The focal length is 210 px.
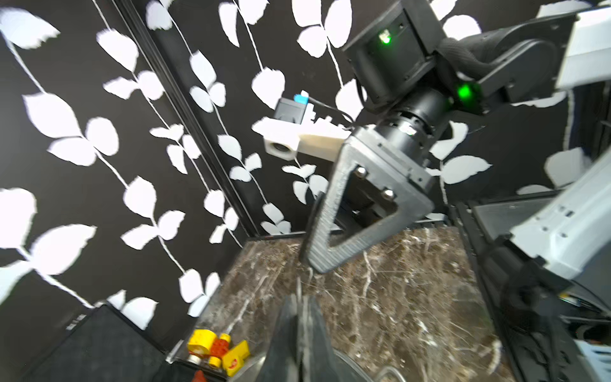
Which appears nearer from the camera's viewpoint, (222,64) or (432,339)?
(432,339)

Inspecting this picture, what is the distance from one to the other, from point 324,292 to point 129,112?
697mm

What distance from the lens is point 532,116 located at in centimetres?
47.5

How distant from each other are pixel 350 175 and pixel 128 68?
30.13 inches

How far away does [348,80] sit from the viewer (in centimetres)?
54.7

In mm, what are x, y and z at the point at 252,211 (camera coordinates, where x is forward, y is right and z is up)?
(902, -200, -104)

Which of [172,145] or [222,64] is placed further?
[172,145]

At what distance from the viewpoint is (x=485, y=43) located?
17.3 cm

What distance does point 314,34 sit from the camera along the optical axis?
0.519m

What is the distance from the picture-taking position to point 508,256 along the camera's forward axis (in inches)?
12.06

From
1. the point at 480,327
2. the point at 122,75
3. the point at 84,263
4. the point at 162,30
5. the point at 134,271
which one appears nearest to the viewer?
the point at 480,327

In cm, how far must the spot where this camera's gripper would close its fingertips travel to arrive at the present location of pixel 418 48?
19.5

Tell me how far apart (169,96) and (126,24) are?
0.201 meters

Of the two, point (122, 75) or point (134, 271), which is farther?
point (122, 75)

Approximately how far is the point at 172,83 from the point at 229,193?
39.7 cm

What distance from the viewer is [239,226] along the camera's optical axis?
0.893 m

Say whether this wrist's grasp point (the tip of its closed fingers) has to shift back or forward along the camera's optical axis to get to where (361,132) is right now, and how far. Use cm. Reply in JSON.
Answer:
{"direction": "forward", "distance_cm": 4.4}

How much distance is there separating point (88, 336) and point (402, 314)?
2.070 feet

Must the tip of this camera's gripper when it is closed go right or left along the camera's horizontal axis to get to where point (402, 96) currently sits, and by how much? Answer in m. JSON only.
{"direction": "right", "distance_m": 0.092}

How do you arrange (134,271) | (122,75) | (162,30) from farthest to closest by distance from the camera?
(162,30)
(122,75)
(134,271)

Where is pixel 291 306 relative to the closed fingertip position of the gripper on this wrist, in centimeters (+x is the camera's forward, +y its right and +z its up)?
(-1.0, -0.3, 0.5)

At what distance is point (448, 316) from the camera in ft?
1.317

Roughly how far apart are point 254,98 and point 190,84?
229 millimetres

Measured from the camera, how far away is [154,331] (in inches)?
21.88

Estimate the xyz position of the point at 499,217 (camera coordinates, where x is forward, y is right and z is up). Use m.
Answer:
(0.525, 0.491, -0.074)

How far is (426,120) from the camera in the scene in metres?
0.184

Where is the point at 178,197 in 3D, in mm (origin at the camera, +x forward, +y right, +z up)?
(678, -387, -37)
